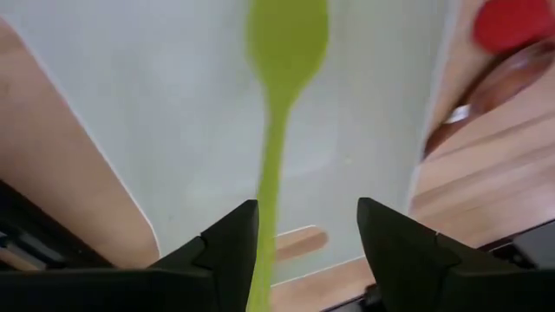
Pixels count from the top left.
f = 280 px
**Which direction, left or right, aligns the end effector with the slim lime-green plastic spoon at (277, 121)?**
Left, I think.

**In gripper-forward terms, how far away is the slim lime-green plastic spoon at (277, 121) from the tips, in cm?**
It's 10 centimeters.

